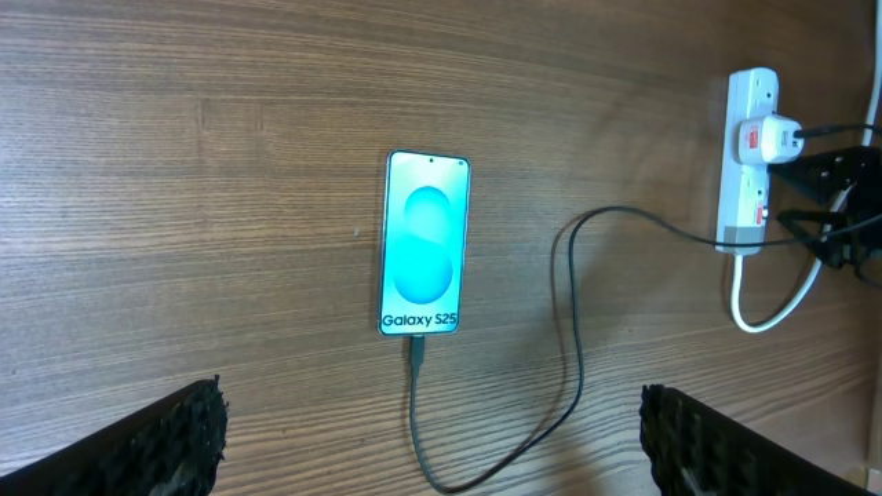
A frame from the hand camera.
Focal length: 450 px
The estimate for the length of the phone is 5.7 inches.
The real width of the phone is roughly 2.6 inches.
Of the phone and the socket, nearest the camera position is the phone.
